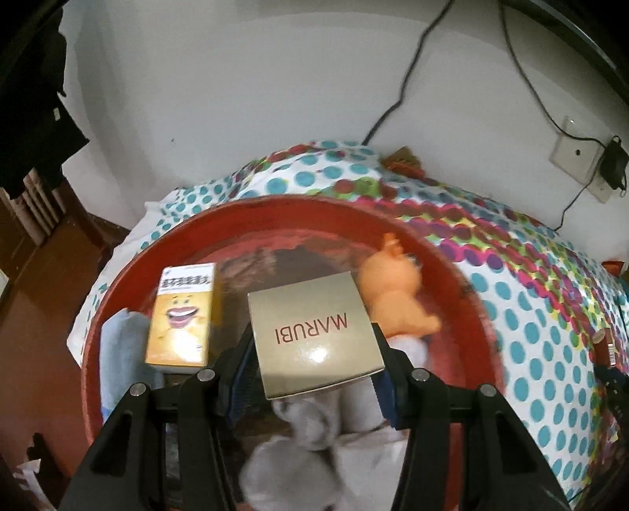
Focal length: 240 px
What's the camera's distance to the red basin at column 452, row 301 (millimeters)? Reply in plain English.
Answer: Estimated at 176 mm.
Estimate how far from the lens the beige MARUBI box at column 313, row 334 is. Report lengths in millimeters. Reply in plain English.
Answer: I'd estimate 85 mm.
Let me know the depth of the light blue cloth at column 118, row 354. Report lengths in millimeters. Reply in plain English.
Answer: It's about 121 mm away.
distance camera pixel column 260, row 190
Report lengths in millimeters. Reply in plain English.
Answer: Roughly 266 mm.
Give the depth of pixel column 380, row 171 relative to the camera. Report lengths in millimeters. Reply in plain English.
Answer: Pixel column 380, row 171 sits about 298 mm away.
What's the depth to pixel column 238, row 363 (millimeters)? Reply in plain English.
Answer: Somewhere near 83 mm.
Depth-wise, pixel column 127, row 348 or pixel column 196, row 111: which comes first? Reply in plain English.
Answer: Pixel column 127, row 348 is closer to the camera.
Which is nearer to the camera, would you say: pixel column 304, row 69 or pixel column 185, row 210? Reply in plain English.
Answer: Pixel column 304, row 69 is closer.
